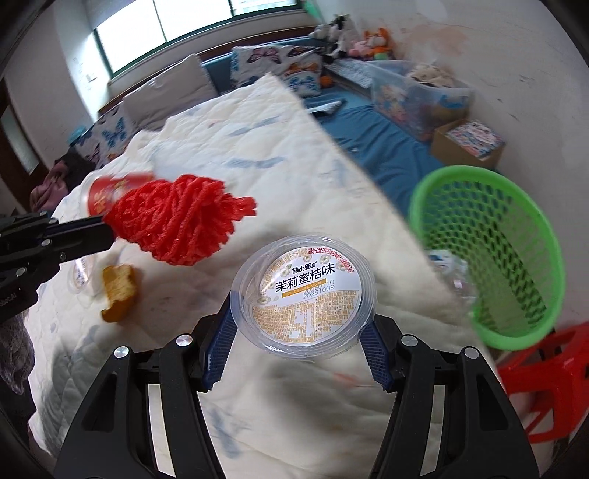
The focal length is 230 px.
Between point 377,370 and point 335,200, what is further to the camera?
point 335,200

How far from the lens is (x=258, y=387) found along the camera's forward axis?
0.13m

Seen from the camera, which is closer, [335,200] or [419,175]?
[335,200]

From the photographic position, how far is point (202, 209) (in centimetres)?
10.8

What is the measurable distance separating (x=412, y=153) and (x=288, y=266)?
777mm

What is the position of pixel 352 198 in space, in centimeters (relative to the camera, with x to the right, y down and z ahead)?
(5.3, -3.8, 20.9)

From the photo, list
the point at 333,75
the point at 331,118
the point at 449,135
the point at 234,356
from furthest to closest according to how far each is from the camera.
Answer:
the point at 333,75 > the point at 331,118 > the point at 449,135 > the point at 234,356

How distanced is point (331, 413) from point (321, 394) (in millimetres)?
16

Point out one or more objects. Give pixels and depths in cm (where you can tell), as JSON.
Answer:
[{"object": "green basket", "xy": [489, 254], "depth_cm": 31.5}, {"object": "clear plastic cup", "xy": [303, 296]}]

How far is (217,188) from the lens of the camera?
113 millimetres

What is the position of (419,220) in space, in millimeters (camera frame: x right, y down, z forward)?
(135, -20, 223)

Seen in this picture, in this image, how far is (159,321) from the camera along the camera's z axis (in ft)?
0.54

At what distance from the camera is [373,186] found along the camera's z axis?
0.22m

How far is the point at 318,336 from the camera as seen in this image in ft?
0.29

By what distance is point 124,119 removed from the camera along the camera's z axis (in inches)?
41.09

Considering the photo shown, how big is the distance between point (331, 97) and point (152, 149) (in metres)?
1.04

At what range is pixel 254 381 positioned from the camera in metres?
0.13

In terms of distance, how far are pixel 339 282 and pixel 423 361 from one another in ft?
0.17
